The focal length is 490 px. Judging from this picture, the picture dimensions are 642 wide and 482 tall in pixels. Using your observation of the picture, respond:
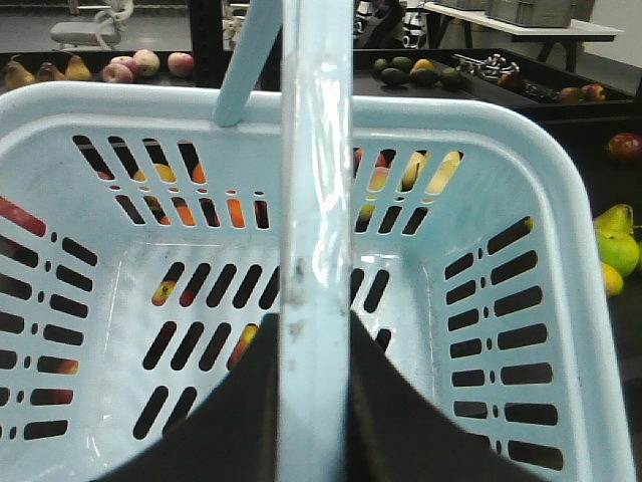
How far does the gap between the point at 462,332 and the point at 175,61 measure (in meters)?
1.565

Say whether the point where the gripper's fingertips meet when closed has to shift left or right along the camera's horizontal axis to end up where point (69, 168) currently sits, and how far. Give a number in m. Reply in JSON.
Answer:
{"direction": "left", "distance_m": 0.123}

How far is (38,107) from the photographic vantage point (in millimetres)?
219

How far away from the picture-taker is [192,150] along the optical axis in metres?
0.261

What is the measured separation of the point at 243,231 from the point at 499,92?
1484mm

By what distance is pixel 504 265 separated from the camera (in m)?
0.262

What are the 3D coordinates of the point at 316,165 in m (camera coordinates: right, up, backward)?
(0.001, 0.010, -0.089)

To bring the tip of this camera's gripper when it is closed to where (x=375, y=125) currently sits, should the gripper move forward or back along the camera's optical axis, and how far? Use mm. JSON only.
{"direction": "forward", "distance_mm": 111}

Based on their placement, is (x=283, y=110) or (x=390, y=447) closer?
(x=390, y=447)

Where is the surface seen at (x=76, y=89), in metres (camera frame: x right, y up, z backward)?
(-0.101, 0.056, -0.216)

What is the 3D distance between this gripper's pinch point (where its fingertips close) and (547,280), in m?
0.140

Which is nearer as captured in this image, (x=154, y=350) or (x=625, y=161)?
(x=154, y=350)

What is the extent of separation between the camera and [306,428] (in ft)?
0.282

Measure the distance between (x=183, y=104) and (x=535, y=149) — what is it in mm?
158

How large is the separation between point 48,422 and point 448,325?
9.35 inches

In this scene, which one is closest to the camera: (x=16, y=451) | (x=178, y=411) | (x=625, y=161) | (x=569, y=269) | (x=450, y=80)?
(x=569, y=269)

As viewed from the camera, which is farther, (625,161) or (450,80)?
(450,80)

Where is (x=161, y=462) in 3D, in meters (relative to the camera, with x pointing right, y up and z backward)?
(-0.018, -0.030, -0.062)

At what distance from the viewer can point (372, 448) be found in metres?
0.067

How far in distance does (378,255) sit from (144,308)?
16.3 centimetres

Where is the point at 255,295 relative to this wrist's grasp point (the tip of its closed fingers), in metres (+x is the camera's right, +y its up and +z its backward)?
(-0.037, -0.022, -0.218)

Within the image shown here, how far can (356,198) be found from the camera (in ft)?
0.970

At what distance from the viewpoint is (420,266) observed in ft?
1.113

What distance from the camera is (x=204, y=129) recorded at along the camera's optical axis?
0.745ft

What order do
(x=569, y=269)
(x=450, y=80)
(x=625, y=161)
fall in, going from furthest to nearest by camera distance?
(x=450, y=80) → (x=625, y=161) → (x=569, y=269)

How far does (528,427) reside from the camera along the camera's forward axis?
216mm

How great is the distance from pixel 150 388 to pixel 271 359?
0.249 m
